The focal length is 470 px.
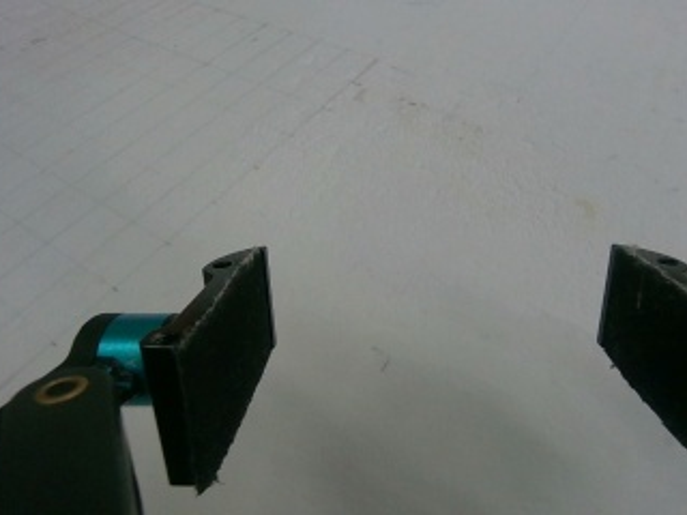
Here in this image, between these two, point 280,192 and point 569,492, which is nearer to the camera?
point 569,492

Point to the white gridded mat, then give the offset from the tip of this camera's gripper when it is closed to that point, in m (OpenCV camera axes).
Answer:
(417, 138), offset (0.013, -0.058, 0.091)

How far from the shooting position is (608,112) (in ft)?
0.66

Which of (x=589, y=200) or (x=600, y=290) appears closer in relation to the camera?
(x=600, y=290)

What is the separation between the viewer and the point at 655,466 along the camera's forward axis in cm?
11.4

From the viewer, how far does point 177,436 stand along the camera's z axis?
6.9 cm

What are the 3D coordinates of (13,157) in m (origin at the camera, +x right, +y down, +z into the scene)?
(-0.145, -0.044, 0.221)

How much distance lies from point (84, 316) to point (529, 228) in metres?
0.16

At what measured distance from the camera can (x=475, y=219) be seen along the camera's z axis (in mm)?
171

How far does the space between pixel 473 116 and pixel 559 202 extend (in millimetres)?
60

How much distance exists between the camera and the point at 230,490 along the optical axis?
125 mm

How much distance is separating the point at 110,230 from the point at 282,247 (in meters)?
0.07

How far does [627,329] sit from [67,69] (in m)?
0.29

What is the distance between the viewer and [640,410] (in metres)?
0.12

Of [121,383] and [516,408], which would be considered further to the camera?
[516,408]

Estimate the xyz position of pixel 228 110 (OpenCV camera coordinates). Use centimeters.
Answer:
(-5.4, -7.0, 22.7)

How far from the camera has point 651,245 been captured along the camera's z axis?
0.15 m

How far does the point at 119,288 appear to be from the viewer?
17.0cm
